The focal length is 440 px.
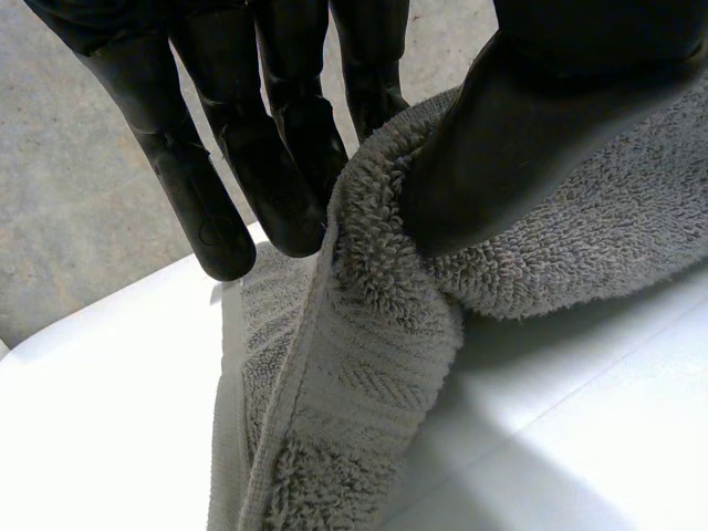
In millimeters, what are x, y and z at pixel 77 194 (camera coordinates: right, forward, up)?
(-351, 545, 95)

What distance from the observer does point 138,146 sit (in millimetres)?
557

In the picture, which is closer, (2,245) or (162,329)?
(162,329)

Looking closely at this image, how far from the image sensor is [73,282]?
0.57 meters

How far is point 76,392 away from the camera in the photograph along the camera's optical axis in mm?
344

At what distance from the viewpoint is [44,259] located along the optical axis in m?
0.55

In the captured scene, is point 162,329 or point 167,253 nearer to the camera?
point 162,329

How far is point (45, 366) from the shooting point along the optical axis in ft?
1.39

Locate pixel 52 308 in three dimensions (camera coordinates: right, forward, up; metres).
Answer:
(-0.397, 0.565, -0.051)

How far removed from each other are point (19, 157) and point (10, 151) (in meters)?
0.01

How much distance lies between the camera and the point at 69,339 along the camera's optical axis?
474 millimetres

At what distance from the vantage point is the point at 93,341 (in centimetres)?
44.1

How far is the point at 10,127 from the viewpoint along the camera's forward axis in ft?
1.66

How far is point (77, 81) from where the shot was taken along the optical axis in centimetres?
51.8

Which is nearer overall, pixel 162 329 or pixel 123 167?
pixel 162 329

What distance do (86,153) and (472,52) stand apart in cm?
57.9

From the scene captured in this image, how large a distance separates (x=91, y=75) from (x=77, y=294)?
0.28 metres

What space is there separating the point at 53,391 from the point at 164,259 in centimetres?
26.3

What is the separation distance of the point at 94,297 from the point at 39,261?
77 mm

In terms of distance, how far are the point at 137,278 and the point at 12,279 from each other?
14.2 cm

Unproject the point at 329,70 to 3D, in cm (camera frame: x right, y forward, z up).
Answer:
(-3.7, 61.4, 28.2)
